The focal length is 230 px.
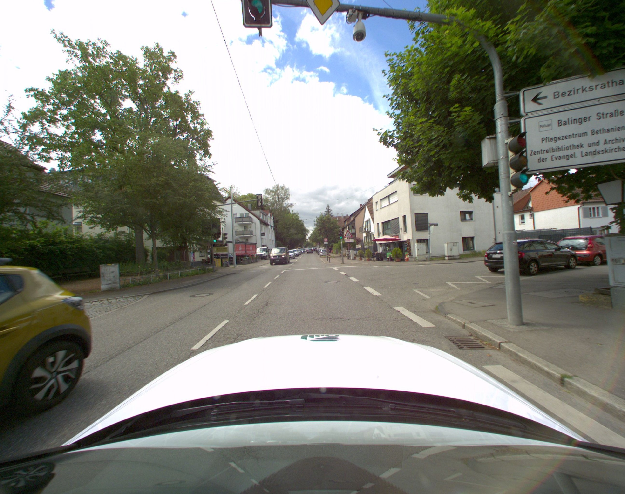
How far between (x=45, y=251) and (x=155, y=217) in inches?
296

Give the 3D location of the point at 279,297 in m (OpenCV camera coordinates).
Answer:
(-1.26, 1.70, 7.79)

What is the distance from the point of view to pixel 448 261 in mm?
18770

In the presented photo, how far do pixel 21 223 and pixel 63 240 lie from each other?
24.1ft

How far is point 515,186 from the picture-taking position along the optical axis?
3.86 m

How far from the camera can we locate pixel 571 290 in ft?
20.4

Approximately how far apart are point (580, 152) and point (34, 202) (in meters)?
18.8

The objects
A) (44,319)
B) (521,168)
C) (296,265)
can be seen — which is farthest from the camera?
(296,265)

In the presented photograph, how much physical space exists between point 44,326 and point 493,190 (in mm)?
10617

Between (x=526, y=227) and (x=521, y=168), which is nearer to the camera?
(x=521, y=168)

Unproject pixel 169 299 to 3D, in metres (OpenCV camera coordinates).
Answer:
(-5.07, 1.84, 8.05)

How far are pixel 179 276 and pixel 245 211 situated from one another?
3713 cm

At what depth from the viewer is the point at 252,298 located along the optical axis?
7547 mm

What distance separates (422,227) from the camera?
21980 millimetres

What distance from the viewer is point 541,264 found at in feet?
32.6

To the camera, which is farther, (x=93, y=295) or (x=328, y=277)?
(x=328, y=277)

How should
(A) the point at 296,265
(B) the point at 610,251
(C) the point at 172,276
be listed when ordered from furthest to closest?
(A) the point at 296,265 → (C) the point at 172,276 → (B) the point at 610,251

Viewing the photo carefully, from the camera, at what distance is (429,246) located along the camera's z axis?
22.1 m

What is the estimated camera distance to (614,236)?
14.1 ft

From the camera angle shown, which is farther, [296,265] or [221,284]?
[296,265]

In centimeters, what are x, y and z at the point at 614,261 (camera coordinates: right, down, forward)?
(550, 29, 432)

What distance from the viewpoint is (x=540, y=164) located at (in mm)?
3895

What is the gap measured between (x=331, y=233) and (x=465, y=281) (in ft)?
102
